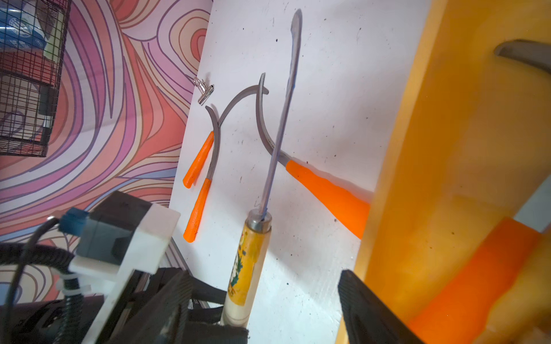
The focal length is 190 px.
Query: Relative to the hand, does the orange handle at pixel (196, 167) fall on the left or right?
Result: left
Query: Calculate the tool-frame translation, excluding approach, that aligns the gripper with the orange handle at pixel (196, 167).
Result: 6.6 in left, 4.1 in down
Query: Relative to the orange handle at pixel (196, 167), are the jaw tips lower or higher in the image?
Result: lower
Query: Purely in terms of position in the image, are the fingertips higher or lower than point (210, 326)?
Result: higher
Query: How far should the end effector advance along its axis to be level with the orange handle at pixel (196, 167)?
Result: 13.4 in
